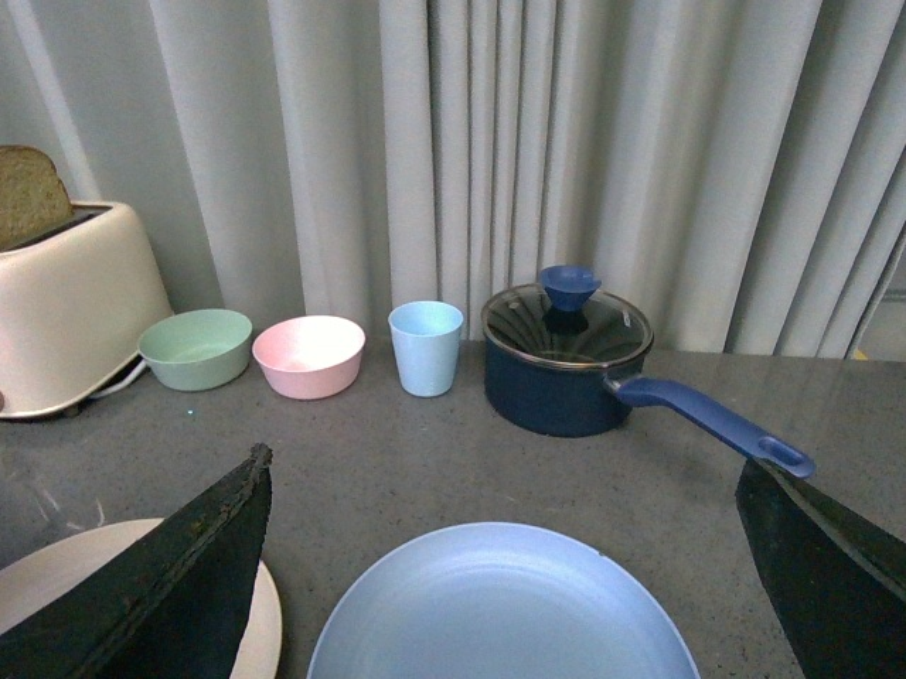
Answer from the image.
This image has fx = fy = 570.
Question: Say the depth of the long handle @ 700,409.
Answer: Approximately 42.6 cm

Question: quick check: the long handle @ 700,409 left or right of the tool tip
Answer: Right

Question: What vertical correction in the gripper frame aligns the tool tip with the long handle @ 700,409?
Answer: Down by 18.5 cm

